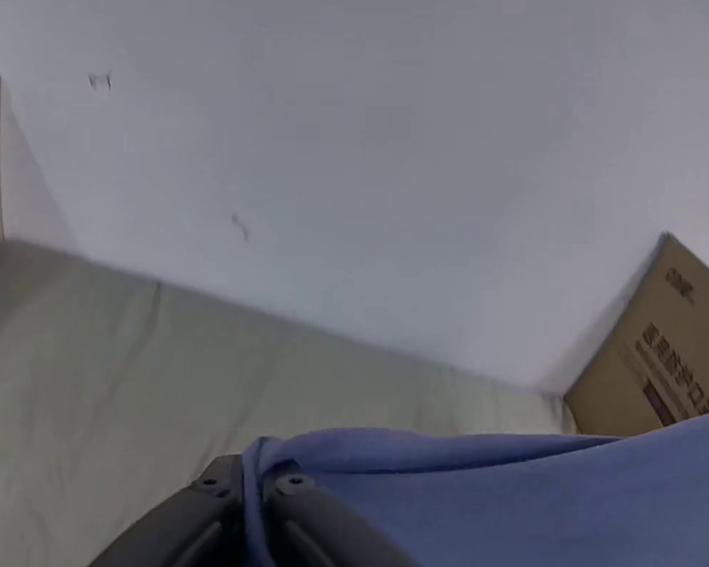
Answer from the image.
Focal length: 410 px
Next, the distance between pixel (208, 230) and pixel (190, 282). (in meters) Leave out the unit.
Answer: 0.130
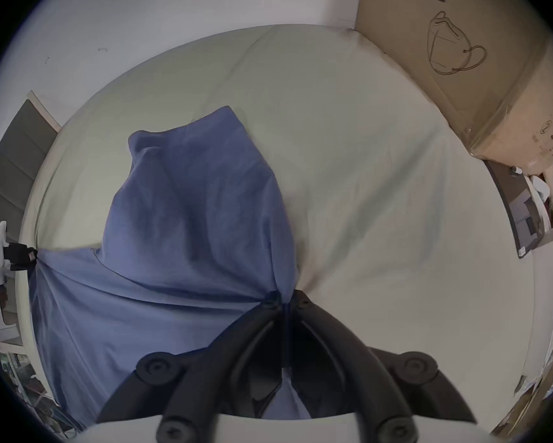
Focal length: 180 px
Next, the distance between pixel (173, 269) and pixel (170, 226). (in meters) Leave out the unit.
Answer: 0.034
